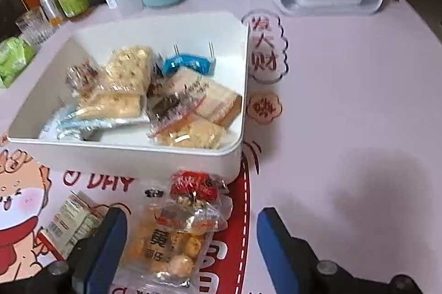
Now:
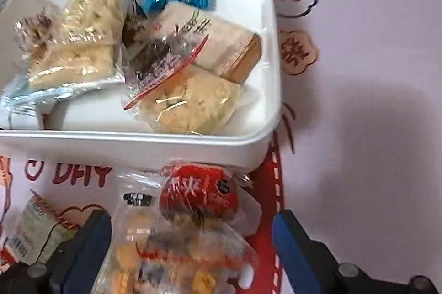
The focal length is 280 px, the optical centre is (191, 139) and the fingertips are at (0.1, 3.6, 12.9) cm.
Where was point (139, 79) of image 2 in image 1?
[158, 120]
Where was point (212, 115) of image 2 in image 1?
[205, 146]
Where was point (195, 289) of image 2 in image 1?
[187, 250]
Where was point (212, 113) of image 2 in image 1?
[205, 145]
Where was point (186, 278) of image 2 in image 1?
[182, 241]
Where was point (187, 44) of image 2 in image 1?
[192, 99]
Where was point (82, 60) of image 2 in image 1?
[119, 103]
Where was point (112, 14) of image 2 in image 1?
[143, 74]
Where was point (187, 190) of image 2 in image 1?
[187, 183]
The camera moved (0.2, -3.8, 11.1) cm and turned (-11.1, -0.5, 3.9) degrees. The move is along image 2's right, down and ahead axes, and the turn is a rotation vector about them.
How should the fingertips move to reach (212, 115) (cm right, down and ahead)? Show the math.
In image 1: (205, 146)
Lens distortion: small
Without the rotation = (205, 146) rotated by (11.1, 0.5, -3.9) degrees = (206, 90)
Shift in y = 90 − 115 = -25 px
Pixels from centre = 90 − 139 = -49 px
Depth = (focal length × move down − pixels from centre × move ahead) / shift = (280 × (-3.8) − (-49) × 11.1) / (-25) = (-1064 − (-543.9)) / (-25) = -520.1 / (-25) = 20.8 cm
Right of the camera = (x − centre x) × depth / focal length = (212 − 191) × 20.8 / 280 = 1.6 cm
Down from the camera = (y − centre y) × depth / focal length = (115 − 139) × 20.8 / 280 = -1.8 cm
Offset = (right, down, depth) − fingertips = (1.6, -1.8, 20.8) − (0.1, 3.6, 12.9) = (1.5, -5.4, 7.9) cm
Between the fingers? no
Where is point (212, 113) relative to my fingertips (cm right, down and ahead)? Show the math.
In image 1: (205, 145)
Lens distortion: small
Without the rotation = (205, 145) rotated by (11.1, 0.5, -3.9) degrees = (206, 89)
Shift in y = 89 − 113 = -24 px
Pixels from centre = 89 − 139 = -50 px
Depth = (focal length × move down − pixels from centre × move ahead) / shift = (280 × (-3.8) − (-50) × 11.1) / (-24) = (-1064 − (-555)) / (-24) = -509 / (-24) = 21.2 cm
Right of the camera = (x − centre x) × depth / focal length = (212 − 191) × 21.2 / 280 = 1.6 cm
Down from the camera = (y − centre y) × depth / focal length = (113 − 139) × 21.2 / 280 = -2.0 cm
Offset = (right, down, depth) − fingertips = (1.6, -2.0, 21.2) − (0.1, 3.6, 12.9) = (1.5, -5.6, 8.3) cm
Between the fingers? no
